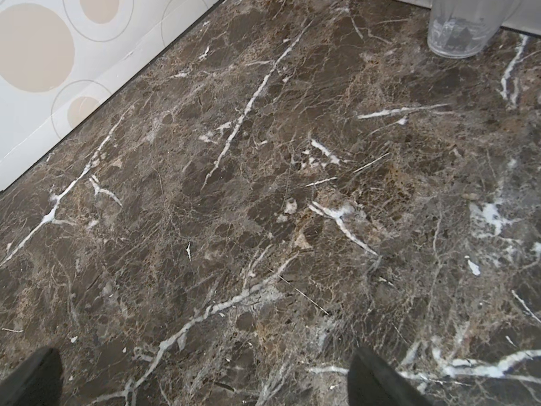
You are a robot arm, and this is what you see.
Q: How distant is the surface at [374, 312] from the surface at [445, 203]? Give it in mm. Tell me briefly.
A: My estimate is 113 mm.
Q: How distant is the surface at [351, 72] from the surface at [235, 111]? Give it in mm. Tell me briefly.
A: My estimate is 144 mm.
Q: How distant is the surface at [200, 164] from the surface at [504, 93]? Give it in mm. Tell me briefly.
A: My estimate is 311 mm.
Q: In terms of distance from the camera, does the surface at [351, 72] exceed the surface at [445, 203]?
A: yes
